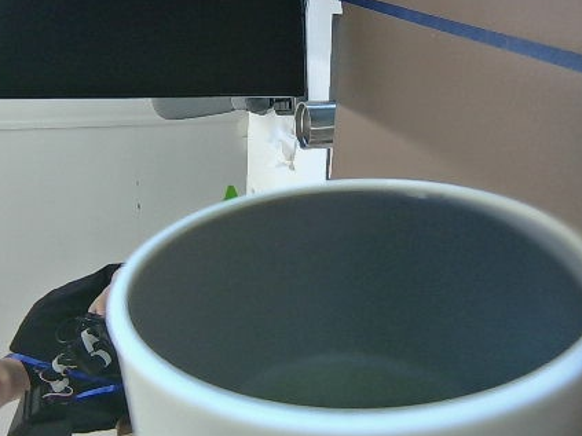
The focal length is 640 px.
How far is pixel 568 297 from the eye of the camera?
0.459ft

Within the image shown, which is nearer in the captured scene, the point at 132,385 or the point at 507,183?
the point at 132,385

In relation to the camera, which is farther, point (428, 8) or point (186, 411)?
point (428, 8)

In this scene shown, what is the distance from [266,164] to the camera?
1.294 meters

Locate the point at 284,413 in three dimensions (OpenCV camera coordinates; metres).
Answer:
(-0.001, 0.025, 0.083)

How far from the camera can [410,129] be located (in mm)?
553

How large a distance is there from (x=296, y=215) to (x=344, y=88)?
0.555 m

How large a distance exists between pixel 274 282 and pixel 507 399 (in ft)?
0.166

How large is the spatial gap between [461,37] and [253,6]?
0.920ft

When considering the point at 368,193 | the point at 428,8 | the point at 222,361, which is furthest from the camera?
the point at 428,8

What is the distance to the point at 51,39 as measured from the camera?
0.595m

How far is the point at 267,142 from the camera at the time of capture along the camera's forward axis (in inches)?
49.96

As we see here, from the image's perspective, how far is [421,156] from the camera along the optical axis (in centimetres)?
54.0

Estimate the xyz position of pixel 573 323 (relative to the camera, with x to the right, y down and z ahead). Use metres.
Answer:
(0.061, 0.023, 0.138)

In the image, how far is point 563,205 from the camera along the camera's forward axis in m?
0.387

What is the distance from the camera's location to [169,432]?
0.095 metres

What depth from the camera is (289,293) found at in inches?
5.37

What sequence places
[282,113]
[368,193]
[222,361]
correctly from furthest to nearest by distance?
[282,113] > [368,193] > [222,361]

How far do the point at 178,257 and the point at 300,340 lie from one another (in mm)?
31

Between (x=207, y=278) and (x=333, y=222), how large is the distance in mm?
30

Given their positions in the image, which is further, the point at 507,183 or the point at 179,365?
the point at 507,183

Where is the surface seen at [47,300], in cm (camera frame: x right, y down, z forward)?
(-70.6, 23.8, 188.6)
